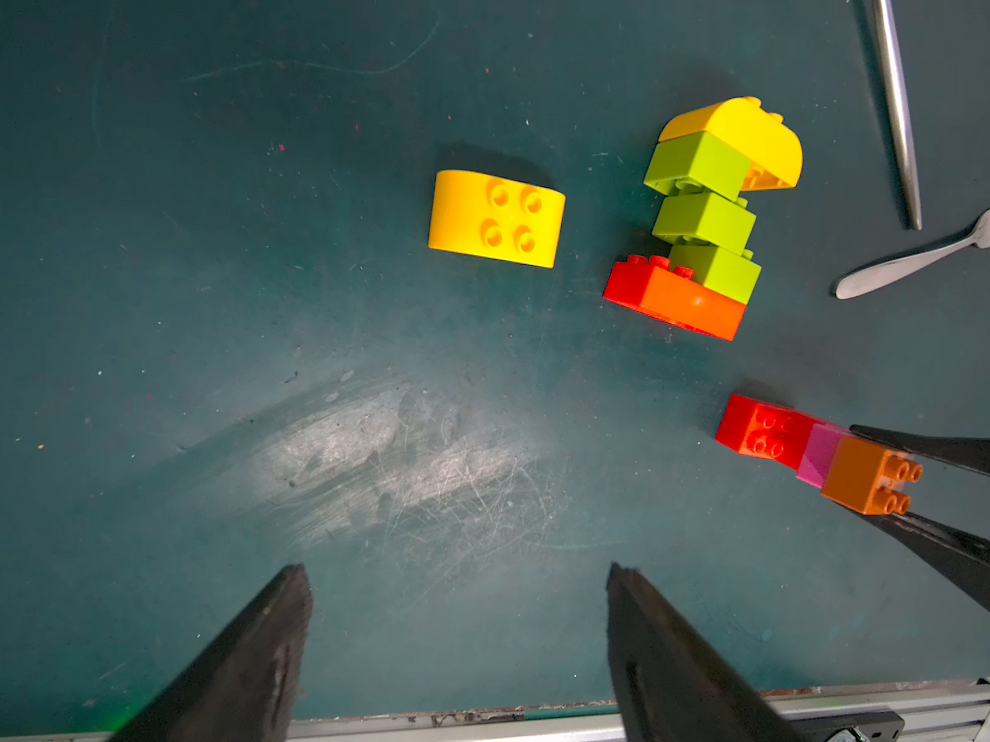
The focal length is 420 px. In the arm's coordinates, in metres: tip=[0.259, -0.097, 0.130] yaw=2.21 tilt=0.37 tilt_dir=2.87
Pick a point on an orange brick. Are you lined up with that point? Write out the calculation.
Orange brick: pixel (870, 472)
Where the gripper would land: (391, 405)
Error right in the picture ~ 0.231 m
Error up in the picture ~ -0.032 m
Picture right, in the arm's axes = (cos(yaw), sin(yaw)) = (cos(2.21), sin(2.21)) = (-0.597, 0.803)
Picture up, in the arm's axes = (-sin(yaw), cos(yaw)) = (-0.803, -0.597)
Move = error right * picture right + error up * picture up = 0.231 * (-0.597, 0.803) + (-0.032) * (-0.803, -0.597) = (-0.112, 0.205) m
New position = tip + move = (0.259, -0.097) + (-0.112, 0.205) = (0.147, 0.108) m
Distance to move = sqrt((-0.112)**2 + 0.205**2) = 0.234 m
Lined up (within 0.02 m)? 0.234 >= 0.02, so no
